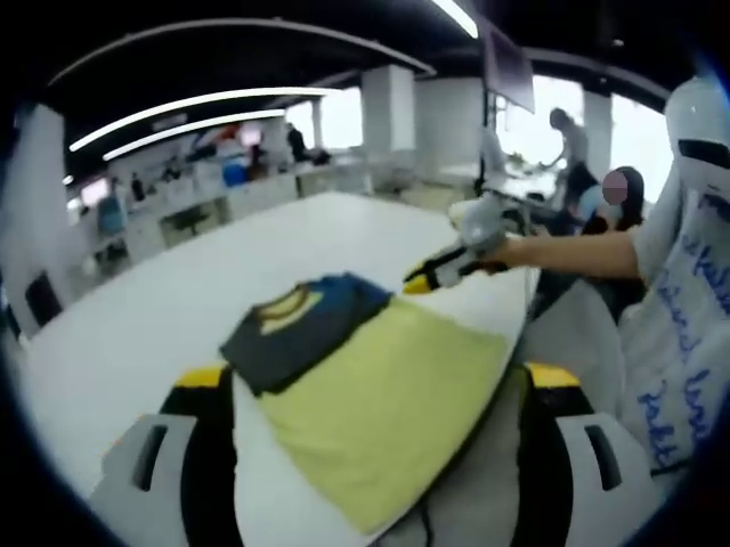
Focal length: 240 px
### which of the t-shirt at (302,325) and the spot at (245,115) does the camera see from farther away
the spot at (245,115)

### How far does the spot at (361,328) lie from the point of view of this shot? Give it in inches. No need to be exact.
17 in

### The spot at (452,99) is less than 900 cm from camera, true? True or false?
true

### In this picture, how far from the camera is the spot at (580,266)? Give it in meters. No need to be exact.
0.29 m

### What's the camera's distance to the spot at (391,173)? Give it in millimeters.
3689 mm

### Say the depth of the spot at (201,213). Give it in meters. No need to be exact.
2.60 m

